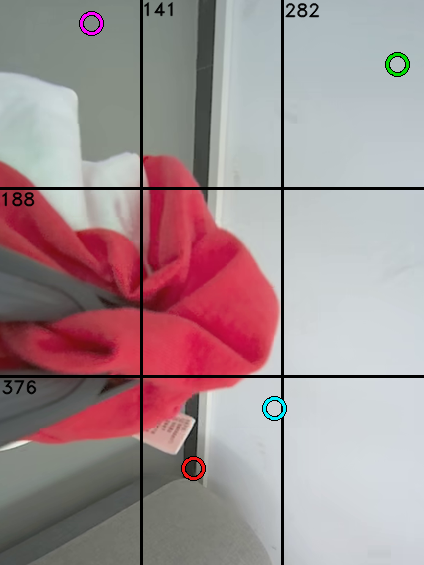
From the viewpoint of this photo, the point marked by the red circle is 78.0 cm away.
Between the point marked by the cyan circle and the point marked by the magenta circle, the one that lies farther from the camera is the point marked by the cyan circle.
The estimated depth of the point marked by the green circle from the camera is 47.6 cm.
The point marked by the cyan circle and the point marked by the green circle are 51.9 cm apart.
